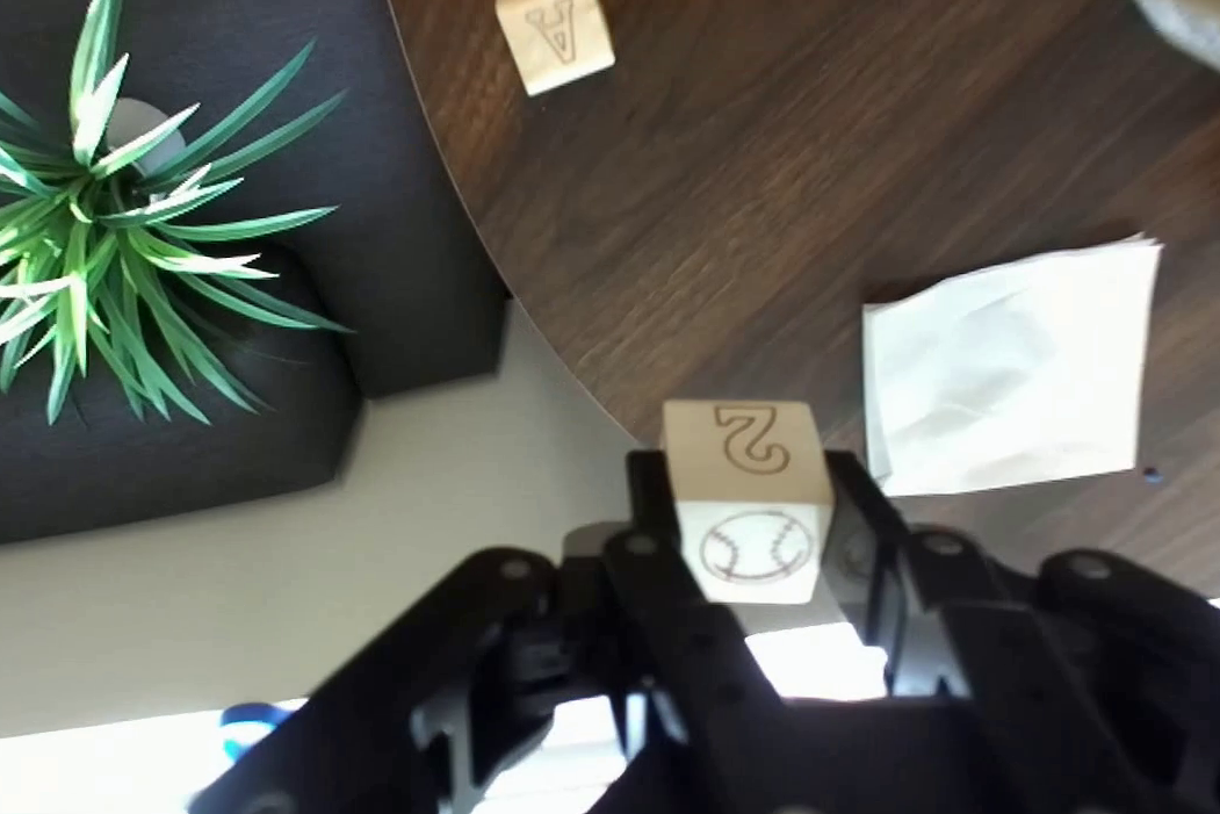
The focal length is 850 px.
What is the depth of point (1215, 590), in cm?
49.8
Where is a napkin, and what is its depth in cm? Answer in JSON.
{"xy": [1009, 366], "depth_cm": 38.4}
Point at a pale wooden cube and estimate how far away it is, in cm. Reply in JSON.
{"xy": [755, 554], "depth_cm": 15.5}
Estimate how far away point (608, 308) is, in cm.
36.9
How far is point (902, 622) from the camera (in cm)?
12.5
